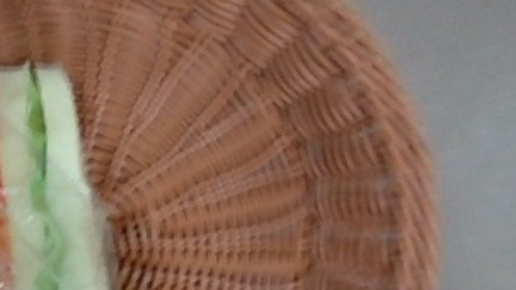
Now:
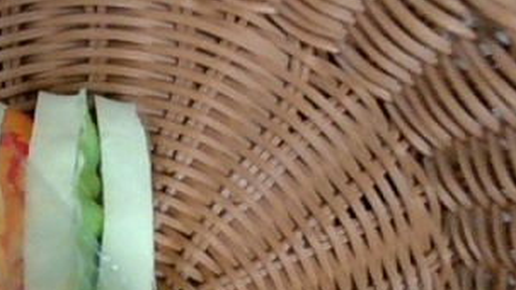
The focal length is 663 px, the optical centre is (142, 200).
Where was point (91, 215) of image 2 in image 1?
[38, 137]
